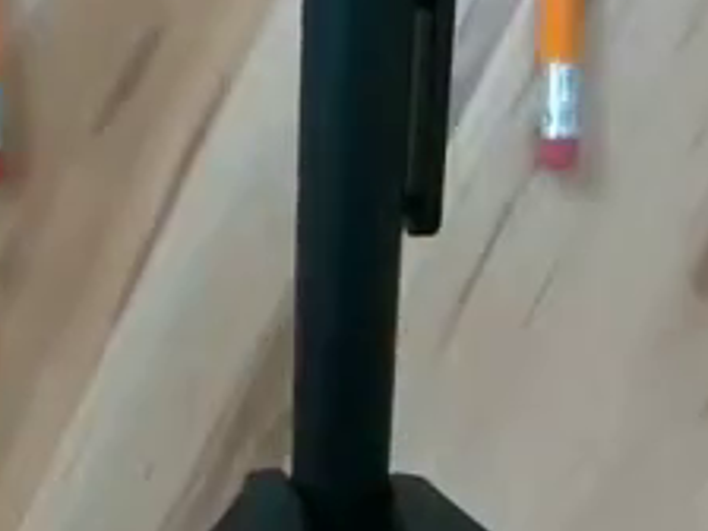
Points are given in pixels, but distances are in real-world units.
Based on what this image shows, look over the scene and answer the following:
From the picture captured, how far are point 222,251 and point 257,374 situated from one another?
0.087 feet

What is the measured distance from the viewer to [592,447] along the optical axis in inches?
8.49

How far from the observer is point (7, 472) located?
0.210 meters

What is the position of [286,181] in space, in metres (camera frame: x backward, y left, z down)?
(-0.212, 0.014, -0.017)

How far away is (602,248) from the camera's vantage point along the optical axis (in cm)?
21.4

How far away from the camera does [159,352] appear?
0.691 feet

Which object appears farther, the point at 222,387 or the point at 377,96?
the point at 222,387

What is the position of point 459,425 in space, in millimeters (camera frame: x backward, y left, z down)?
(-214, -22, 33)

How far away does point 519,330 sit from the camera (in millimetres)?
214

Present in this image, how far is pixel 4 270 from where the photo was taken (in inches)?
8.21

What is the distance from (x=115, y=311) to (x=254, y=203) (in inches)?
1.44

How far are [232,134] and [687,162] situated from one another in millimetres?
92

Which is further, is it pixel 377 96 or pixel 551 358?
pixel 551 358

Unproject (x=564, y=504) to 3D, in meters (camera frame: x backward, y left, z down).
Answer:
(-0.216, -0.044, 0.050)

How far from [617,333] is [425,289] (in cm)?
4.1

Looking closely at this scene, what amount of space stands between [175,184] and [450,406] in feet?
0.239

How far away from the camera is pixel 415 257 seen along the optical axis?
0.212m

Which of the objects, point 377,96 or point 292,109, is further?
point 292,109

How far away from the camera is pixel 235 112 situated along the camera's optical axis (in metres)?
0.210

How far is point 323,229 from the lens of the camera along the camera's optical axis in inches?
3.59

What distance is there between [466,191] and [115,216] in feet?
0.236
